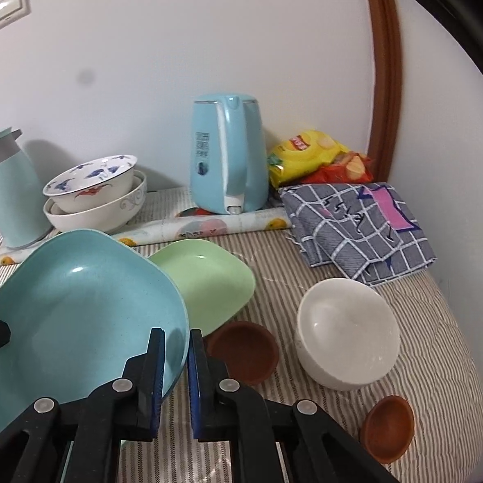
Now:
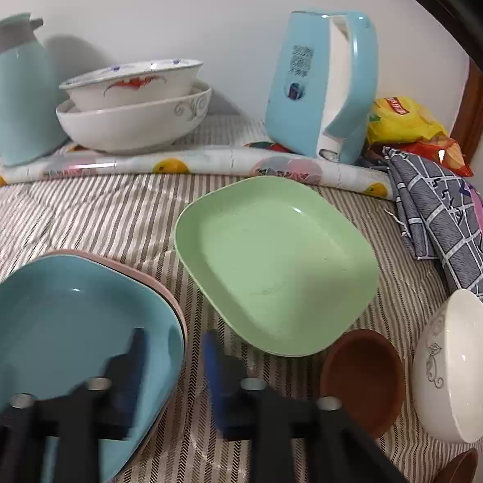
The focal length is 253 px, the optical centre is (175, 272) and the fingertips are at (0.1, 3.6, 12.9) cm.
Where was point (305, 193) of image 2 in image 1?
[206, 245]
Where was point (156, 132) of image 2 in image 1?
[111, 221]
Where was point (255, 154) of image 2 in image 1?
[178, 223]
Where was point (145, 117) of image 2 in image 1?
[102, 214]
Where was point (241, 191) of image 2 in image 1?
[164, 254]
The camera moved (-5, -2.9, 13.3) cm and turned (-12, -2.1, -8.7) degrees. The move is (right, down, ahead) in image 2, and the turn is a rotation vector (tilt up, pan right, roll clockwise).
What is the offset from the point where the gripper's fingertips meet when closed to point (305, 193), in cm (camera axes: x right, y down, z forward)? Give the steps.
In image 1: (206, 245)
Lens distortion: too large to triangulate
Estimated depth ≈ 19.6 cm
Right of the camera ≈ 11.6 cm
Down from the camera ≈ -7.0 cm
Offset = (right, down, depth) − fingertips = (11.6, -7.0, 19.6) − (0.1, 3.6, 12.9) = (11.5, -10.6, 6.7) cm
Between the fingers? no
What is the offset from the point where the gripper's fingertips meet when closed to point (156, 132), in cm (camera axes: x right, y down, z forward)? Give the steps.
In image 1: (111, 221)
Lens distortion: too large to triangulate
Estimated depth ≈ 23.0 cm
Right of the camera ≈ -2.0 cm
Down from the camera ≈ -14.2 cm
Offset = (right, down, depth) − fingertips = (-2.0, -14.2, 23.0) − (0.1, 3.6, 12.9) = (-2.1, -17.8, 10.1) cm
Between the fingers? no
